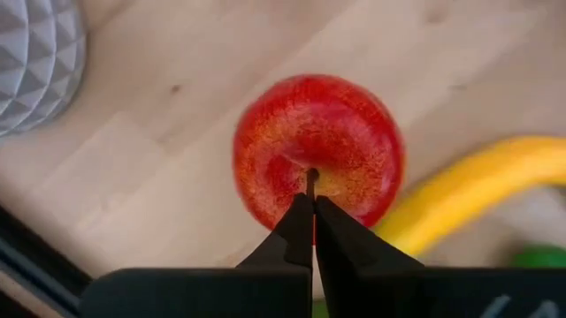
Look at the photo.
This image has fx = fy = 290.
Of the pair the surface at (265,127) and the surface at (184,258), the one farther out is the surface at (184,258).
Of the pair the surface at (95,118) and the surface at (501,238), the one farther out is the surface at (501,238).
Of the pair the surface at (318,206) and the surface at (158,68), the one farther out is the surface at (158,68).
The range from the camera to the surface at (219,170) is 0.200 metres.
